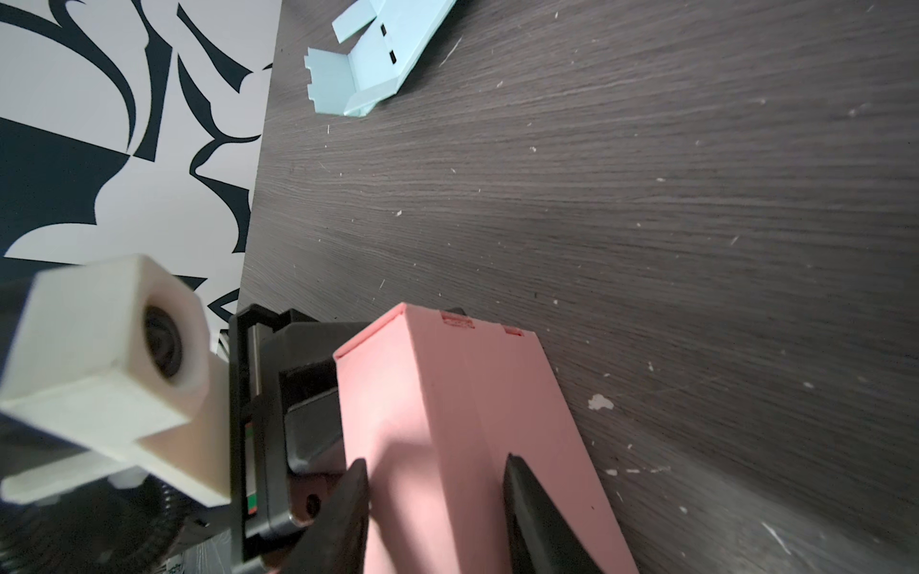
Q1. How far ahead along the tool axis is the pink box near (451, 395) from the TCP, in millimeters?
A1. The pink box near (451, 395) is 10 millimeters ahead.

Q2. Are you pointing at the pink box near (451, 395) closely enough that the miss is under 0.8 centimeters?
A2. Nope

